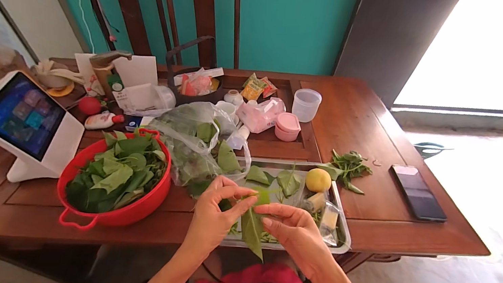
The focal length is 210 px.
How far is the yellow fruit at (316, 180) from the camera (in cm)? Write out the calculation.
Opposite edges: (305, 180), (331, 180)
Real size: about 6.8 cm
Apparent size = 331 - 305 = 26 px
Distance = focal length * real size / apparent size = 210 * 6.8 / 26 = 54.9 cm
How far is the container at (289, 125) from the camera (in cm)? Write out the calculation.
Opposite edges: (287, 112), (287, 141)
Real size: about 10.0 cm
Apparent size = 141 - 112 = 29 px
Distance = focal length * real size / apparent size = 210 * 10.0 / 29 = 72.4 cm
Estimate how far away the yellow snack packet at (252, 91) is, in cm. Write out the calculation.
Opposite edges: (260, 80), (246, 99)
Real size: about 10.2 cm
Apparent size = sqrt((260 - 246)^2 + (99 - 80)^2) = 24 px
Distance = focal length * real size / apparent size = 210 * 10.2 / 24 = 89.2 cm
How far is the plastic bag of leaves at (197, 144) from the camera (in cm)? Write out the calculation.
Opposite edges: (195, 101), (236, 182)
Real size: about 24.6 cm
Apparent size = sqrt((236 - 195)^2 + (182 - 101)^2) = 91 px
Distance = focal length * real size / apparent size = 210 * 24.6 / 91 = 56.8 cm
